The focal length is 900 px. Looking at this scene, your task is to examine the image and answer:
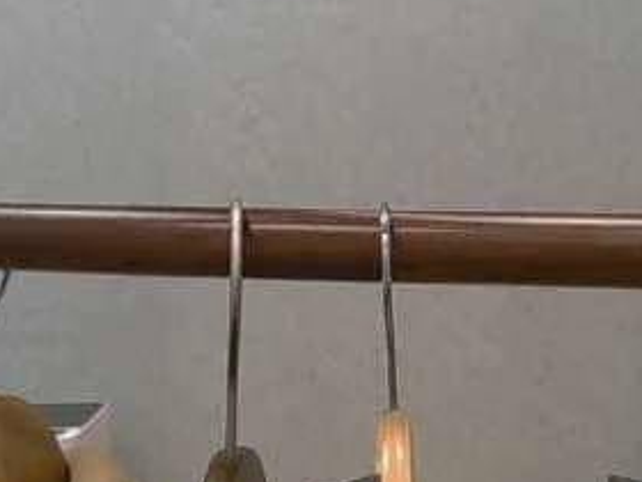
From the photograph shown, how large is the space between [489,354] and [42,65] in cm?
108.8

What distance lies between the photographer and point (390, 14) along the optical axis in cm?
191.8

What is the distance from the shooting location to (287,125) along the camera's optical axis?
6.299 ft

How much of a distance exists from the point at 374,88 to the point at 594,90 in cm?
48.3

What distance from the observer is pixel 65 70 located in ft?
6.245

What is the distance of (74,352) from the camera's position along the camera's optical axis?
6.192ft

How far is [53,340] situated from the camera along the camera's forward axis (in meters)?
1.887

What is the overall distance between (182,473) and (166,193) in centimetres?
57.9

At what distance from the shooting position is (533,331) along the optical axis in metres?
1.949

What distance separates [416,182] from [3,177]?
2.709ft

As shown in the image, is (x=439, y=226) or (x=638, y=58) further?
(x=638, y=58)

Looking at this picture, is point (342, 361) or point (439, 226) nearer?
point (439, 226)

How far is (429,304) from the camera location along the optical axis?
1940 mm

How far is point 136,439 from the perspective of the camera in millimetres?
1879

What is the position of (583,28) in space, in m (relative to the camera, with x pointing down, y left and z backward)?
(-0.462, -0.572, -1.931)

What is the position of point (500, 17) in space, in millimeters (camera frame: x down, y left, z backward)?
(-478, -388, -1925)

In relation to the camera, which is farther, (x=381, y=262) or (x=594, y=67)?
(x=594, y=67)

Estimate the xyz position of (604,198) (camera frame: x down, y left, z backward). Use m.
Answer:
(-0.085, -0.562, -1.739)

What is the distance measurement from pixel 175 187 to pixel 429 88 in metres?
0.567

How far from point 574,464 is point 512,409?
19.7 centimetres

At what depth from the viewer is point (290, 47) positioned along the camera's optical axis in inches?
75.38
